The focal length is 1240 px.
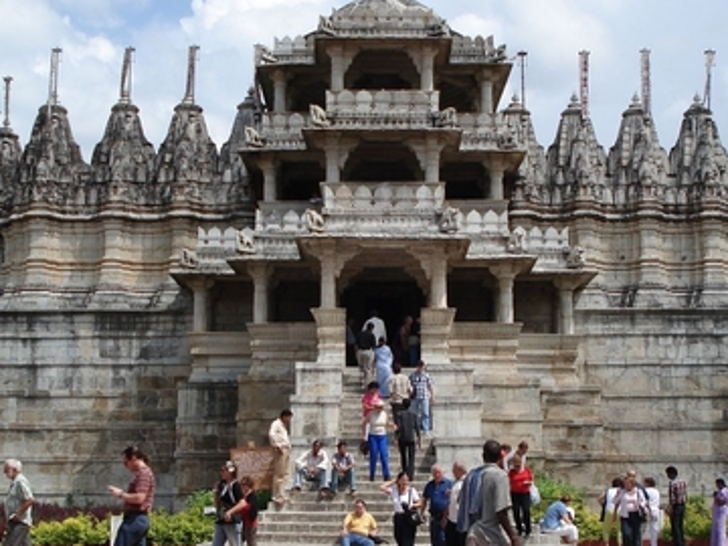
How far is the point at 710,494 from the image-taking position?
33823 mm

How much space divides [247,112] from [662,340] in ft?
59.4

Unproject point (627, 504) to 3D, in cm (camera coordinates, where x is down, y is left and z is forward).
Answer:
(413, -471, 2197)

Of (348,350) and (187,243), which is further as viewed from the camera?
(187,243)

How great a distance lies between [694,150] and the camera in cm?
3955

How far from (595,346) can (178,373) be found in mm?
11681

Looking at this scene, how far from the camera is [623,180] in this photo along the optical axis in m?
39.0

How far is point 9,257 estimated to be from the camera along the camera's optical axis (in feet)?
127

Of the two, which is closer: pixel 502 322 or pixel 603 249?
pixel 502 322

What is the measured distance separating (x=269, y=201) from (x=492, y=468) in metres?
23.9

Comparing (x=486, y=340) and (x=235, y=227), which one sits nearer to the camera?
(x=486, y=340)

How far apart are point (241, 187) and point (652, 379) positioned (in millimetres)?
13793

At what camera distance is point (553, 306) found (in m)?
33.3

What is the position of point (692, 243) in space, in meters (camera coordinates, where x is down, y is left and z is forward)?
(-0.91, -10.16, 38.29)

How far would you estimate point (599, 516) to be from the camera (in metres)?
27.9

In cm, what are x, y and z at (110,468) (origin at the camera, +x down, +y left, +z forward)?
(538, 699, 3415)

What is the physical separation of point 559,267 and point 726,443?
716 centimetres

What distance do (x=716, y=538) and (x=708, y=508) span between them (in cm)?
710

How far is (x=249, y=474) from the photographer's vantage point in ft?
79.0

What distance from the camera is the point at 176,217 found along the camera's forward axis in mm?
38017

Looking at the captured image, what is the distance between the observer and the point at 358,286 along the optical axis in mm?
33858
